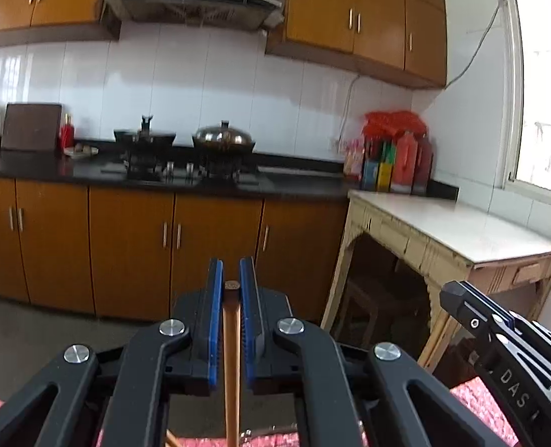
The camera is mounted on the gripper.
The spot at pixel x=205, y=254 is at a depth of 4.3 feet.
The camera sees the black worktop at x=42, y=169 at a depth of 3.5 feet.
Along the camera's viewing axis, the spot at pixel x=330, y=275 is 5.1 feet out.
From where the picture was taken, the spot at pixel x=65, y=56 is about 4.3 feet away.
